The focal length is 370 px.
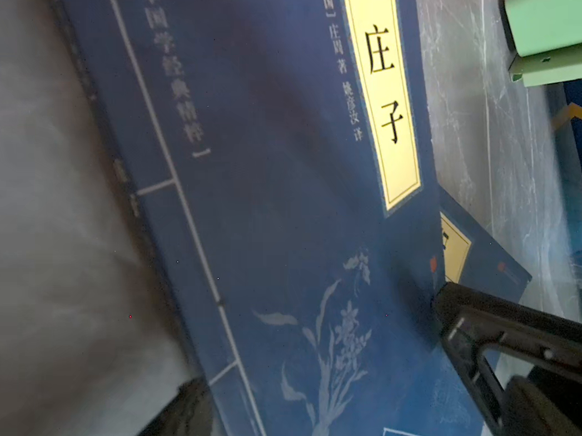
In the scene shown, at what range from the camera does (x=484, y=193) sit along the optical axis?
27.4 cm

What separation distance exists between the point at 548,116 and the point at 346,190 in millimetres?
416

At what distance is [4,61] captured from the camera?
9.3cm

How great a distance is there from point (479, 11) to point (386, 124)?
189mm

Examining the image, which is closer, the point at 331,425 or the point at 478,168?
the point at 331,425

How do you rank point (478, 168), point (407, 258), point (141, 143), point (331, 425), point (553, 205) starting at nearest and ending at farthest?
point (141, 143)
point (331, 425)
point (407, 258)
point (478, 168)
point (553, 205)

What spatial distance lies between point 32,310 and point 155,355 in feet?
0.106

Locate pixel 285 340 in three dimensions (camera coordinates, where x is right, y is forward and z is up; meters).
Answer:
(0.000, 0.122, -0.035)

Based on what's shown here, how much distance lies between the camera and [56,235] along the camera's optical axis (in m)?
0.102

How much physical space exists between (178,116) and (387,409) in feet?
0.447

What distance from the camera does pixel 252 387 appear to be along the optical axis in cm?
11.4

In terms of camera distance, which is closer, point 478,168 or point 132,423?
point 132,423

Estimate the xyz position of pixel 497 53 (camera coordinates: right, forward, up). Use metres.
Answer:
(0.177, 0.285, 0.133)

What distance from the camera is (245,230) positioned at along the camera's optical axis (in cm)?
11.1

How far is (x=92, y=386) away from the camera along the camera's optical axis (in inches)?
4.31

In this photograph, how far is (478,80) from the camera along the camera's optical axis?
0.860ft

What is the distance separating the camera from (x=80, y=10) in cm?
8.5

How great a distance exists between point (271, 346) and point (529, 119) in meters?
0.369

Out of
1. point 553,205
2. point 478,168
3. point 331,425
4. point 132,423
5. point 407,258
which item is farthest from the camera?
point 553,205

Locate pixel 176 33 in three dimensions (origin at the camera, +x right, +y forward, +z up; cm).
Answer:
(-2.7, 9.6, 4.3)

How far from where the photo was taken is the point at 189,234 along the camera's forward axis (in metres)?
0.101

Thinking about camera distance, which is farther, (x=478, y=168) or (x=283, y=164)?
(x=478, y=168)

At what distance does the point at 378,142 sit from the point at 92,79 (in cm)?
9.9
